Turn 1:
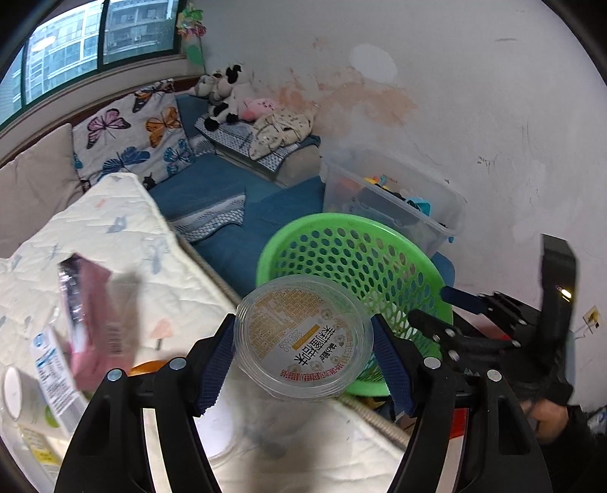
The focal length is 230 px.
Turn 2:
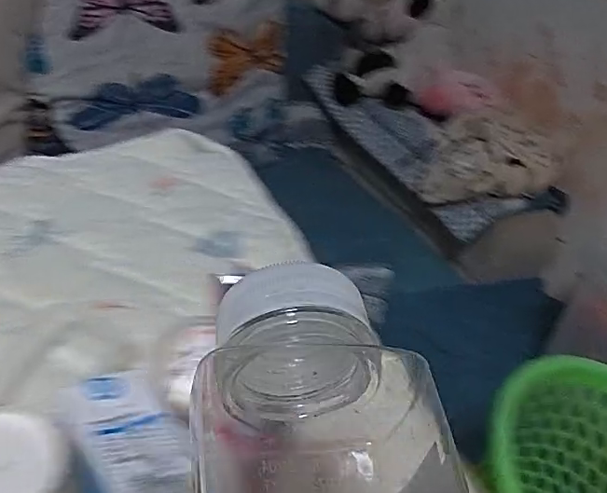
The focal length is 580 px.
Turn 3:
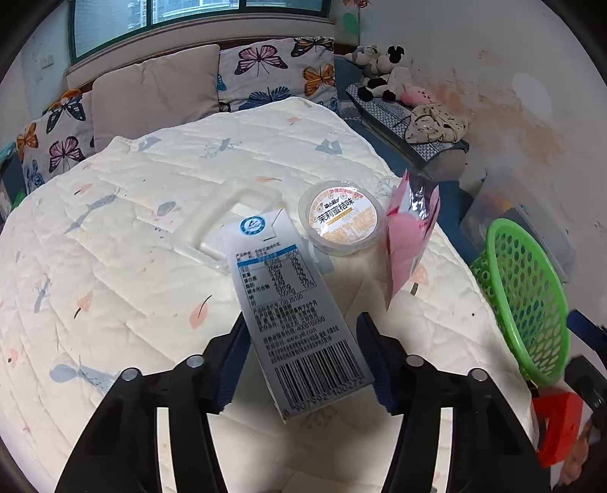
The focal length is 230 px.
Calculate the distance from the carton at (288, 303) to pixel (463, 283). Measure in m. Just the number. 0.187
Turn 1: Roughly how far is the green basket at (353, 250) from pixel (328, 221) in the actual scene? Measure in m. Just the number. 0.077
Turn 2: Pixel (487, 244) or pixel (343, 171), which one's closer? pixel (487, 244)
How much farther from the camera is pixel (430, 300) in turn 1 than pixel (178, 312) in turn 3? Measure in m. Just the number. 0.159
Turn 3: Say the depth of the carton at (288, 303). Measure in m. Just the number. 0.102
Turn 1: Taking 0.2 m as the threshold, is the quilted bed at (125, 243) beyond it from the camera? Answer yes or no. Yes
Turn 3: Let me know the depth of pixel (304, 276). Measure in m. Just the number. 0.109
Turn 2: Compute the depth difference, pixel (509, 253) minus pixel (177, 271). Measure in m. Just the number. 0.639
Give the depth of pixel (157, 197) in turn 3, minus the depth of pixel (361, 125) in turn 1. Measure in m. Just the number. -0.572
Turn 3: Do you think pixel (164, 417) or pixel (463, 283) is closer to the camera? pixel (164, 417)
